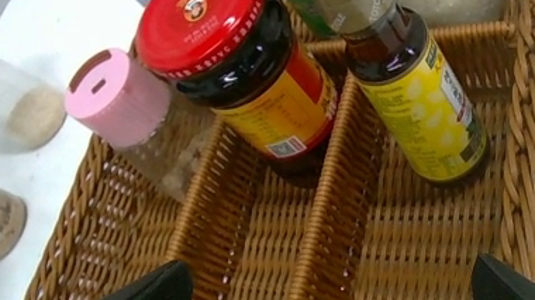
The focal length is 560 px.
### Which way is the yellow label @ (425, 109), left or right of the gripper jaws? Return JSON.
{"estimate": "right"}

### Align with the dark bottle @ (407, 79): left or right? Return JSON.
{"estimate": "right"}

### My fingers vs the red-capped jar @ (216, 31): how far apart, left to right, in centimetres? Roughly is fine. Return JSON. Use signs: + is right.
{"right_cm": -5}

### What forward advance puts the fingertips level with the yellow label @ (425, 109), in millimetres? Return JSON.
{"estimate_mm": 104}

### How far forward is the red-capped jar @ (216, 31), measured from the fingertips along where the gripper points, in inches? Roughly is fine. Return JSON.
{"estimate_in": 5}

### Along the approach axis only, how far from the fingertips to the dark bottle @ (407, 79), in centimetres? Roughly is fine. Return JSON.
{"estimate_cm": 10}

